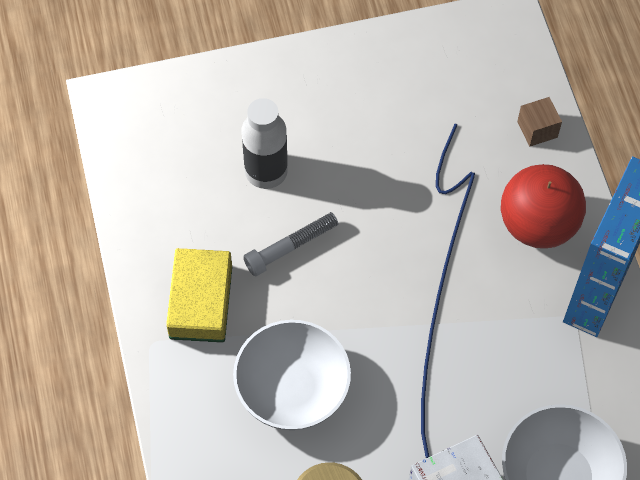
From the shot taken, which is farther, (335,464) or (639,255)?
(639,255)

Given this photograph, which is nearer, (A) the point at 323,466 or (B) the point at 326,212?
(A) the point at 323,466

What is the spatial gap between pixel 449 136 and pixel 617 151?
986 mm

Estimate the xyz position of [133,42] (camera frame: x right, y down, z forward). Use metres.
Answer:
(-0.319, -0.338, 2.606)

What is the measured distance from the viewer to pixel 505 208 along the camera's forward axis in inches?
59.10

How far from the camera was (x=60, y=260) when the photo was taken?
2.418 metres

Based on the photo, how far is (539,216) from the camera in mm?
1476

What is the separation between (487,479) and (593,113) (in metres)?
1.308

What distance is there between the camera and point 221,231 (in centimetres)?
154.5

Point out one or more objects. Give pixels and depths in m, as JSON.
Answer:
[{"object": "box", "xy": [608, 256], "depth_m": 1.350}, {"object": "cube", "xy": [539, 121], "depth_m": 1.567}]

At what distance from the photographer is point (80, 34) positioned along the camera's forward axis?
2613 millimetres

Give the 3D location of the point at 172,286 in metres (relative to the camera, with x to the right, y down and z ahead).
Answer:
(-0.143, 0.045, 1.480)

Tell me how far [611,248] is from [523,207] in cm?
15.6

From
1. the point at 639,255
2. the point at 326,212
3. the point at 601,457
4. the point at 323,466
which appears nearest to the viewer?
the point at 323,466

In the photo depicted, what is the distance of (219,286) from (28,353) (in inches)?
37.12

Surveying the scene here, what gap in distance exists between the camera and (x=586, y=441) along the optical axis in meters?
1.432

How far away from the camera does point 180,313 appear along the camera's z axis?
4.813 ft

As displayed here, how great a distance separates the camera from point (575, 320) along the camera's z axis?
4.866 ft
